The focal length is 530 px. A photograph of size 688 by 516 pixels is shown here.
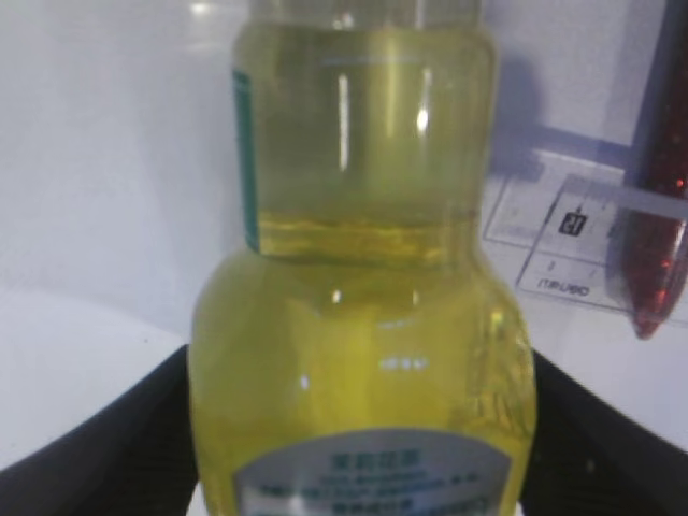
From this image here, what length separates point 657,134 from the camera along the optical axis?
0.410 ft

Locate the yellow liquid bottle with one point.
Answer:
(360,324)

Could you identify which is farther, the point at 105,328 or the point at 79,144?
the point at 105,328

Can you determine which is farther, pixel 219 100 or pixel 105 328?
pixel 105 328

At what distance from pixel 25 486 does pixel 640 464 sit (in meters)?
0.081

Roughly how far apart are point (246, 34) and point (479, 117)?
54 mm

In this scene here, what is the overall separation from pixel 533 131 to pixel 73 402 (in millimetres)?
141

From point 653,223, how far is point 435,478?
0.272ft

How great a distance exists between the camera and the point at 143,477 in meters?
0.085

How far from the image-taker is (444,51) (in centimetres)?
11.2

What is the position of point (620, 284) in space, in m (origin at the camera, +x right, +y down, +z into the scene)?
(0.072, 0.011, 0.140)

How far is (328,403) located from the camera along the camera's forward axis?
8.1cm

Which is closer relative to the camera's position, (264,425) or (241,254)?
(264,425)

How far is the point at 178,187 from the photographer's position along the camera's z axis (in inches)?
4.87

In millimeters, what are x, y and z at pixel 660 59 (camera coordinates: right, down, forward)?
(70, -40, 119)

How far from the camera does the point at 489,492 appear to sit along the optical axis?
0.088m

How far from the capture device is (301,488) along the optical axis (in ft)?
0.272

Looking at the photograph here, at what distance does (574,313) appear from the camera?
14.9cm
